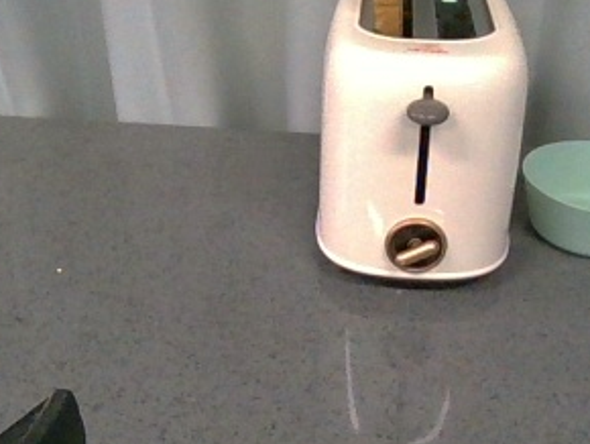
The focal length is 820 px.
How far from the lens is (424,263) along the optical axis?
0.525 metres

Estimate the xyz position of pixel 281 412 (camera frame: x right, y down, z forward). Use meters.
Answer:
(-0.007, 0.106, 0.451)

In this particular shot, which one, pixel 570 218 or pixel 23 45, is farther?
pixel 23 45

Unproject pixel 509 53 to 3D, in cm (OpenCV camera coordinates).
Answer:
(13.0, -10.1, 49.0)

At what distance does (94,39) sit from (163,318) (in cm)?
36.2

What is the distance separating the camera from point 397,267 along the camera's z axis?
52.6cm

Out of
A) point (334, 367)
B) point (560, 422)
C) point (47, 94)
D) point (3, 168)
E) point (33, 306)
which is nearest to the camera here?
point (560, 422)

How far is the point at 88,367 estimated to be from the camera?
0.486 meters

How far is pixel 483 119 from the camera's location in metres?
0.482

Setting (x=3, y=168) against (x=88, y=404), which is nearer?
(x=88, y=404)

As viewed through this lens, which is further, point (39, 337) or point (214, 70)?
point (214, 70)

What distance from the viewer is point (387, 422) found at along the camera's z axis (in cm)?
44.3

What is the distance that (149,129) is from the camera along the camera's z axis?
0.807 meters

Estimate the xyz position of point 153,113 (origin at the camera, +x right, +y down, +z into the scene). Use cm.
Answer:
(-13.6, -10.5, 79.9)

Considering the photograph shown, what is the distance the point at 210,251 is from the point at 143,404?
16.7 cm

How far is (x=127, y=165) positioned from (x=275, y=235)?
0.186 m

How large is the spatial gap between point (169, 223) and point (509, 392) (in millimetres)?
300

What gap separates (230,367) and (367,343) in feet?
0.284

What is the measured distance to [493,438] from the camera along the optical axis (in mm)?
431

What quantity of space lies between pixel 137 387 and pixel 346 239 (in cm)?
16.6

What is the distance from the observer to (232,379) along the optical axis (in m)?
0.475

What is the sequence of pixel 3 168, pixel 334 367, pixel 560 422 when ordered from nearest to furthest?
pixel 560 422 → pixel 334 367 → pixel 3 168

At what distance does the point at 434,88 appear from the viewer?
475mm
